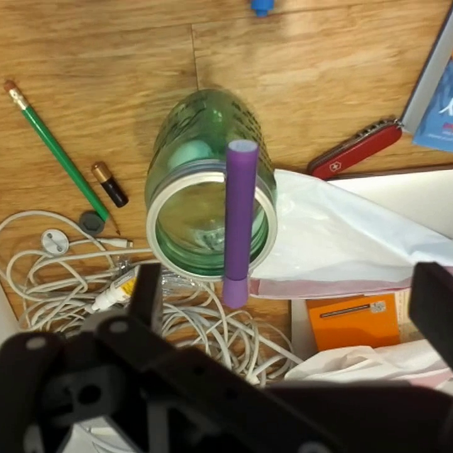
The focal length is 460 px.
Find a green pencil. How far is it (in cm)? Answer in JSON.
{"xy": [10, 87], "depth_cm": 41.3}
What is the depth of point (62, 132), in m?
0.44
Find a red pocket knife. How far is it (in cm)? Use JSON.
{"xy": [382, 133], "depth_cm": 41.9}
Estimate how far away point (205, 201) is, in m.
0.46
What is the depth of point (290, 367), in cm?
55.4
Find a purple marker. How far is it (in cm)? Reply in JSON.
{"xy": [242, 148], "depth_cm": 24.6}
